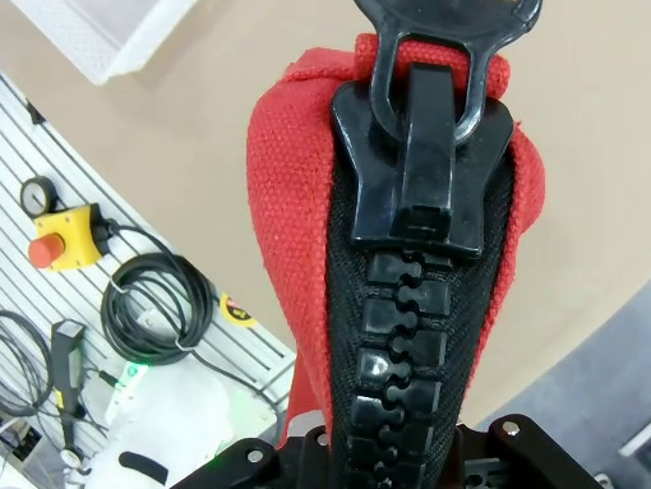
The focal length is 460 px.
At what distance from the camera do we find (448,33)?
7.4 centimetres

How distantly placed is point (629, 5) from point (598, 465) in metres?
1.987

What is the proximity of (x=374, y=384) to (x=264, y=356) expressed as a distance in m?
0.570

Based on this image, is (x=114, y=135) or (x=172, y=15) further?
(x=114, y=135)

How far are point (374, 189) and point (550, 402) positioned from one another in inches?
70.47

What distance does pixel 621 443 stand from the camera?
157.9 cm

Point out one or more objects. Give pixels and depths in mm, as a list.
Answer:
- pouch [294, 222]: 77 mm

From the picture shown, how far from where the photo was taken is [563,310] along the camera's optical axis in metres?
0.424

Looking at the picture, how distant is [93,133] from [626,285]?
55.5cm

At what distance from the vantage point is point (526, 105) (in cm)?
36.5

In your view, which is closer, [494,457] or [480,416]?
[494,457]

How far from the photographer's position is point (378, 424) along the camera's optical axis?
0.072m

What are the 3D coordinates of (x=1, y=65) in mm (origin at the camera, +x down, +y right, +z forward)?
(-190, -348, 384)

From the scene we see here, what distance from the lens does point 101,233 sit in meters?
0.549

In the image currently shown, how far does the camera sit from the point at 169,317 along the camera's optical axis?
597mm

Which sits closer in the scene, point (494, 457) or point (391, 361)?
point (391, 361)

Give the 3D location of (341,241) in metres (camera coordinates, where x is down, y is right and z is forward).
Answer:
(0.000, 0.003, 0.074)

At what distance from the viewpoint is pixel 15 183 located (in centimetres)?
57.0
